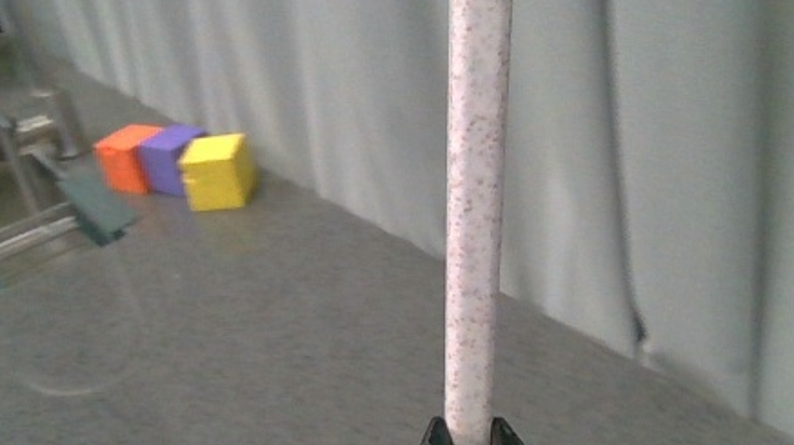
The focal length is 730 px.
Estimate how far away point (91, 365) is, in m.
0.592
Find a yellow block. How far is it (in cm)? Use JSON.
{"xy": [217, 168], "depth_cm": 75.2}
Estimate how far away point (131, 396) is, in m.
0.552
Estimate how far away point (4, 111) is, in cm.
107.9
